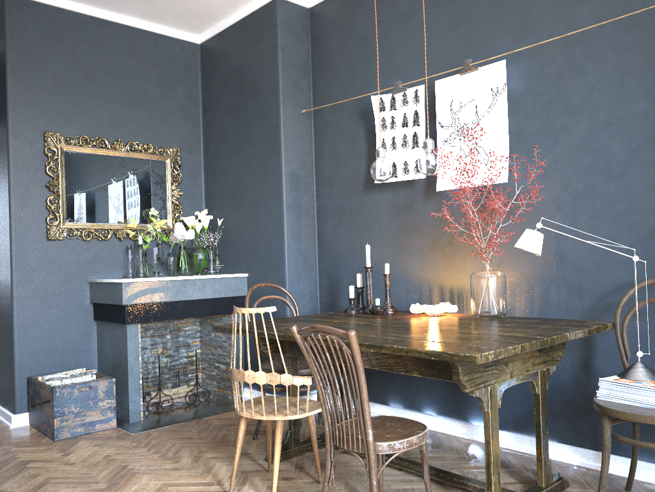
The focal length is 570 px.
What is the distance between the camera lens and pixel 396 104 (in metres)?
3.52

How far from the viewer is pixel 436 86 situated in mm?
3297

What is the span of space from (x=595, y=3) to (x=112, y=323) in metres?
3.50

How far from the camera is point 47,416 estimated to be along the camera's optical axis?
3.55 m

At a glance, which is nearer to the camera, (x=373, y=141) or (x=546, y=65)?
(x=546, y=65)

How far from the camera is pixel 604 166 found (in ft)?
8.86

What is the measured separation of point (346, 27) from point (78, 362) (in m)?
3.07

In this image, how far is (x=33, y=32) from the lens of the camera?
13.1ft

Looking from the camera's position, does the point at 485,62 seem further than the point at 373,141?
No

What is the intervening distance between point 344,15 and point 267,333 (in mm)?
2495

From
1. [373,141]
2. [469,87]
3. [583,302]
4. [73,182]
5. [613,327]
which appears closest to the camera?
[613,327]

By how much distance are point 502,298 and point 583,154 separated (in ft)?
2.63

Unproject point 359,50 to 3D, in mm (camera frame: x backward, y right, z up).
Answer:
(-3886, 221, 1401)

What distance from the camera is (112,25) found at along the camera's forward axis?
14.4ft

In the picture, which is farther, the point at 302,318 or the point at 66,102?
the point at 66,102

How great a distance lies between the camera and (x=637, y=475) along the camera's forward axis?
2.58 m

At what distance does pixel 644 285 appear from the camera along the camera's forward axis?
2.47 metres

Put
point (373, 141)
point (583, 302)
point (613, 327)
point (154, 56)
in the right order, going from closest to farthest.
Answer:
point (613, 327)
point (583, 302)
point (373, 141)
point (154, 56)

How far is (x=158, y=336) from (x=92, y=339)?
0.50 m

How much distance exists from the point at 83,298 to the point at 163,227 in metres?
0.80

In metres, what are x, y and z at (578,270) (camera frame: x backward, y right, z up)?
(-2.80, 1.24, -0.07)

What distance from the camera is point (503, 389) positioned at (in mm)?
2220

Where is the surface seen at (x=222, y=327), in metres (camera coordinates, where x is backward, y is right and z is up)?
(-2.90, -0.54, -0.37)
